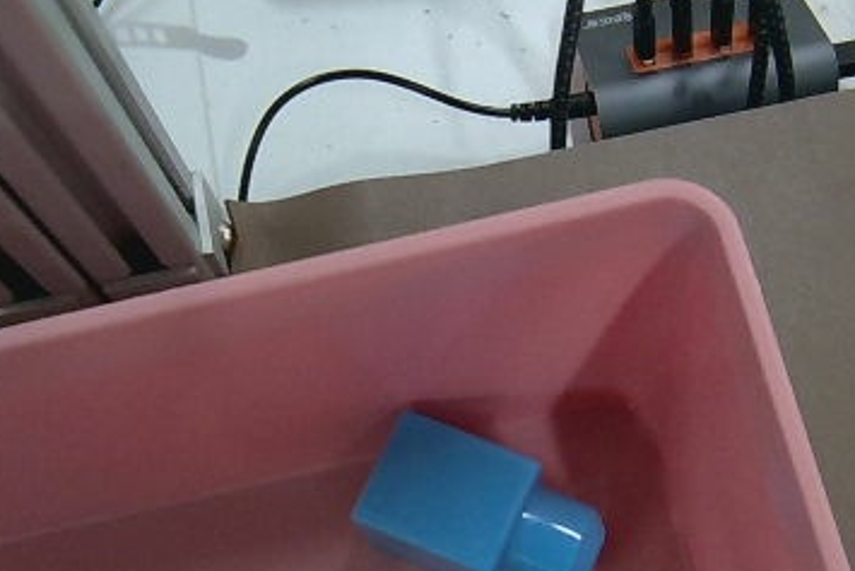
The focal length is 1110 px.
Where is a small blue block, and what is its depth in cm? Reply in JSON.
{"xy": [453, 499], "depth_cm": 27.0}
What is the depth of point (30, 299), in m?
0.30
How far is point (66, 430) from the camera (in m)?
0.25
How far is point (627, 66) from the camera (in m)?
0.43
